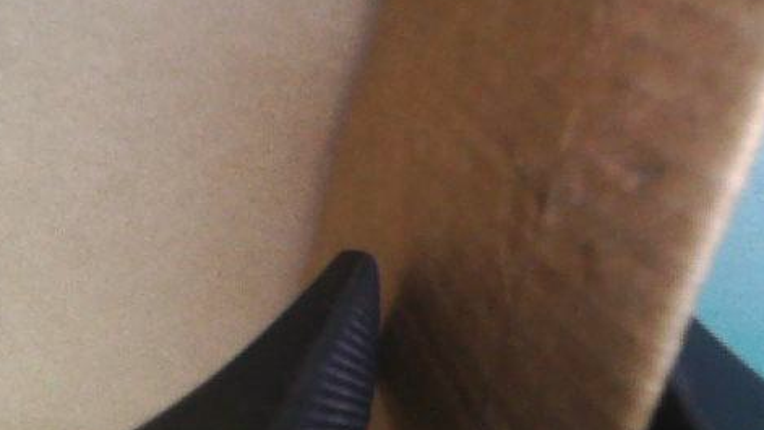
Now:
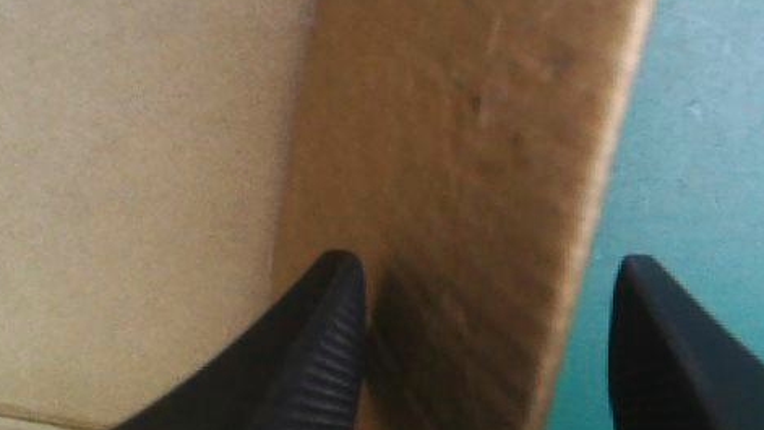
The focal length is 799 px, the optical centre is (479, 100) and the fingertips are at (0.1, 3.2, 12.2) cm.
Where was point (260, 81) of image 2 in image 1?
[278, 126]
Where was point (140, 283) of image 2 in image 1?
[141, 332]
